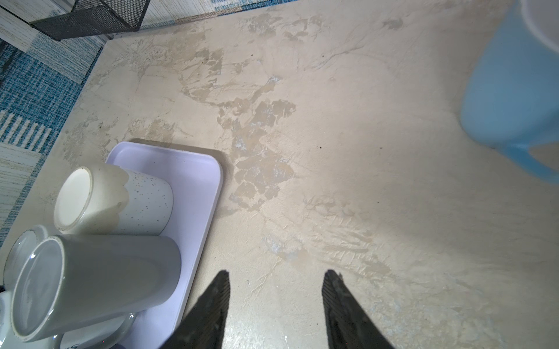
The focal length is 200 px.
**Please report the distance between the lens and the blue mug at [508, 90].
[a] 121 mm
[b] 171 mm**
a

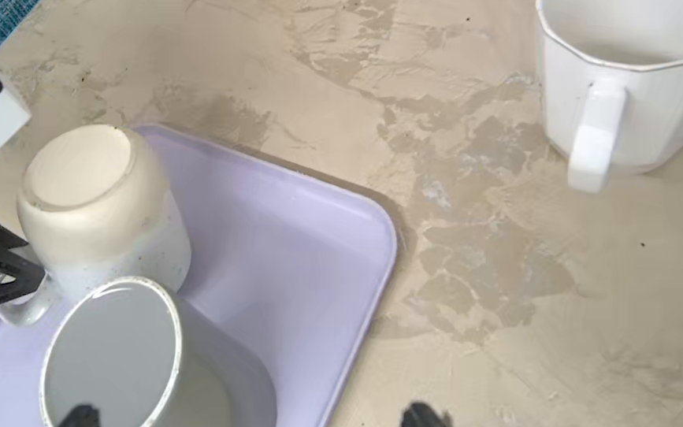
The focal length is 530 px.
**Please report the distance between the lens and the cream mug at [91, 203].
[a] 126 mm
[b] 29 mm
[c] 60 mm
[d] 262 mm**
d

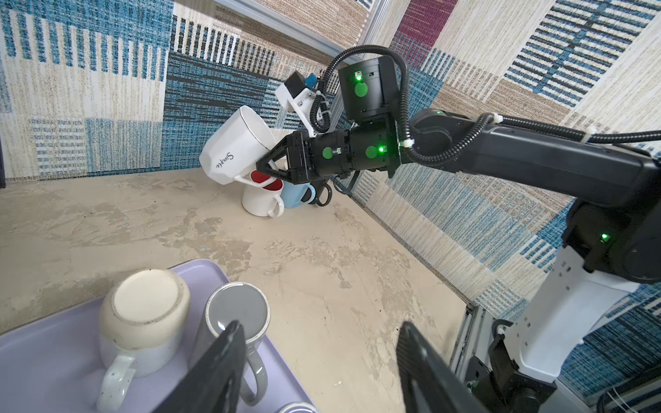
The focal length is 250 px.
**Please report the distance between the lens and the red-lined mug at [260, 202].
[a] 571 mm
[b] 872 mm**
a

